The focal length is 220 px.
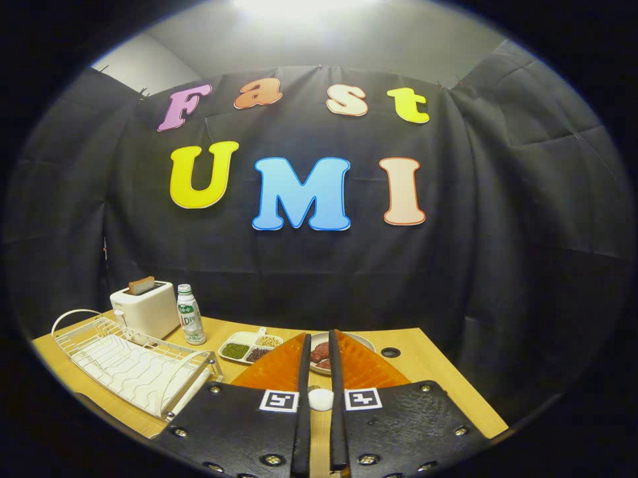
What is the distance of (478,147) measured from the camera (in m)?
0.66

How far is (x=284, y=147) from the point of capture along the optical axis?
0.72 meters

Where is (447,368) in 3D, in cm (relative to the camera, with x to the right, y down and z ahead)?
(30.5, 35.0, 35.9)

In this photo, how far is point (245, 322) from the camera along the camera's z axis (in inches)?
28.37

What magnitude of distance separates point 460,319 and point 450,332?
8.2cm

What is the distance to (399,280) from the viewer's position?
28.92 inches

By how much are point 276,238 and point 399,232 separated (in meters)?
0.43

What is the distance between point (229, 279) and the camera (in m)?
0.72

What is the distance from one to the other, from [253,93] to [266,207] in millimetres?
627

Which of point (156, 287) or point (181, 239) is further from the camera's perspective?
point (181, 239)

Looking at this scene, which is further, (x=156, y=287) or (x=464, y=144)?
(x=464, y=144)

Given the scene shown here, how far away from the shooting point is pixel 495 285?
1.914 ft

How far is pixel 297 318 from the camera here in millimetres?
725

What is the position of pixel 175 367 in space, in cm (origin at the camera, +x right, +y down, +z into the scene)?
(-32.8, 32.6, 32.3)

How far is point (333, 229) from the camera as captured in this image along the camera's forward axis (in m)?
0.73

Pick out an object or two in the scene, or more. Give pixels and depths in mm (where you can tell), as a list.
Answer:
- small bottle (190, 315): 458 mm
- white wire dish rack (124, 362)
- white toaster (147, 309): 403 mm
- small divided tray (250, 348): 481 mm
- table (423, 372): 371 mm
- plate (364, 341)

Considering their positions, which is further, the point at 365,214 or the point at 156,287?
the point at 365,214

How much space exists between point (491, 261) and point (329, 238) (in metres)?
0.62
